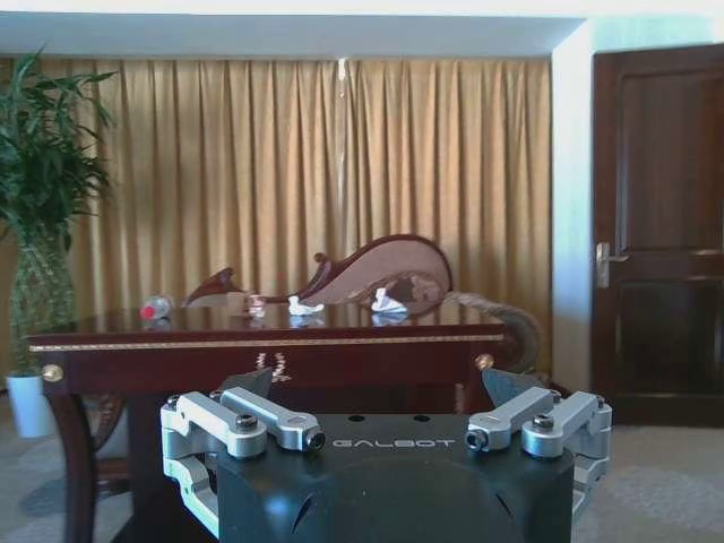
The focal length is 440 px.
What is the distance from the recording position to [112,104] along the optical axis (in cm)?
309.4

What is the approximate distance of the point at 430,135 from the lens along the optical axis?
128.46 inches

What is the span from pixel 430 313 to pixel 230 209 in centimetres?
230.0

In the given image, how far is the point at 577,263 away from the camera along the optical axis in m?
2.619

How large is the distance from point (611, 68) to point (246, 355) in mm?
2418

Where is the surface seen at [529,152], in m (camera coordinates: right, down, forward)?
(1.297, -0.917, 3.320)

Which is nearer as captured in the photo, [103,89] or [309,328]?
[309,328]

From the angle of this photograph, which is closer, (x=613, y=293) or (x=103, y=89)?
(x=613, y=293)

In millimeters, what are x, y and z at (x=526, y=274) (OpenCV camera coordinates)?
(1282, 3, 3353)

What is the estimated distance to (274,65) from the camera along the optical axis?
3146mm

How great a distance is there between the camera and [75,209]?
254.1 centimetres

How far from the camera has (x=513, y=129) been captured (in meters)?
3.304

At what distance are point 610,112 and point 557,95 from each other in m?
0.561

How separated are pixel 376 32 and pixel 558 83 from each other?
3.960 feet

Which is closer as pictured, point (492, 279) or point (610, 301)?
point (610, 301)

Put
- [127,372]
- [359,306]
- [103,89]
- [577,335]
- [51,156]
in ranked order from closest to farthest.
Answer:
[127,372]
[359,306]
[51,156]
[577,335]
[103,89]

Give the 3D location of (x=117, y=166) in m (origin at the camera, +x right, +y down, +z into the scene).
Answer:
(-1.708, -0.761, 3.121)

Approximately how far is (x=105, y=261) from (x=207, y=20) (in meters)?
1.790

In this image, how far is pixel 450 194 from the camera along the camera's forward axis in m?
3.283

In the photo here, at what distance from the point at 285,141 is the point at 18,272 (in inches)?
71.60

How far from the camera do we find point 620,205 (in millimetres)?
2364

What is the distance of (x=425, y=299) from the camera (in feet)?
8.000

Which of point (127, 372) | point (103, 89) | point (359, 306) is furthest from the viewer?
point (103, 89)
